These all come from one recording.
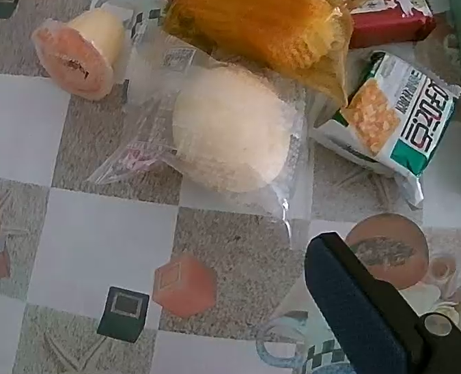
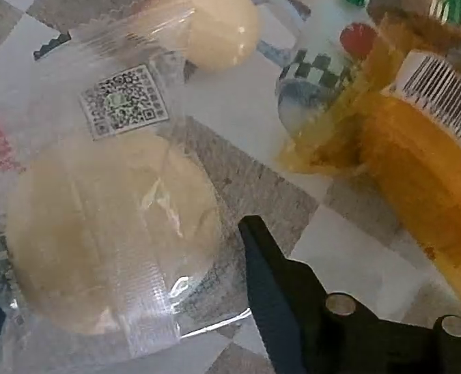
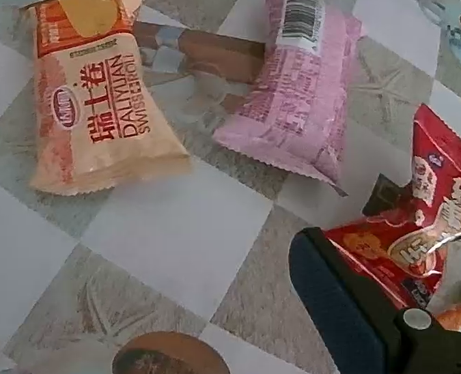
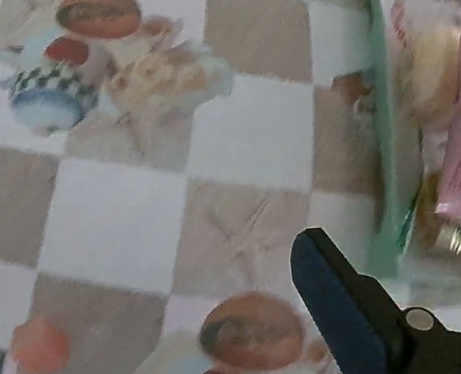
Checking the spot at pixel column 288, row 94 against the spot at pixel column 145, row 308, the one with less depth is the spot at pixel column 145, row 308.
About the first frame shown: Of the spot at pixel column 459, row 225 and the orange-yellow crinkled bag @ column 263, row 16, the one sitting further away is the spot at pixel column 459, row 225.
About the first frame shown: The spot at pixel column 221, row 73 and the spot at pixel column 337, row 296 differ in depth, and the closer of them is the spot at pixel column 337, row 296.
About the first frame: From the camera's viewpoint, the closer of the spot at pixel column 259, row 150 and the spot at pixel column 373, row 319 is the spot at pixel column 373, row 319.
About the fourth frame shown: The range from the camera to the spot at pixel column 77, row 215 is 198 mm.
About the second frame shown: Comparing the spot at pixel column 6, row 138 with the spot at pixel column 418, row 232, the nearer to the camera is the spot at pixel column 6, row 138.
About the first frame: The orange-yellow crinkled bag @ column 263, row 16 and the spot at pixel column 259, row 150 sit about 57 mm from each other.
